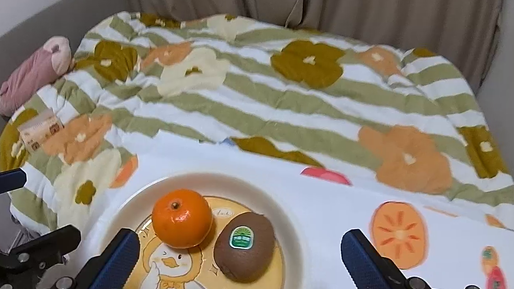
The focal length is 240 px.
Which is closer to where the photo was taken from, the kiwi or the plate? Answer: the kiwi
Does a 9 centimetres opening suffice to grasp the kiwi across its width? Write 1 for yes and 0 for no. Answer: 1
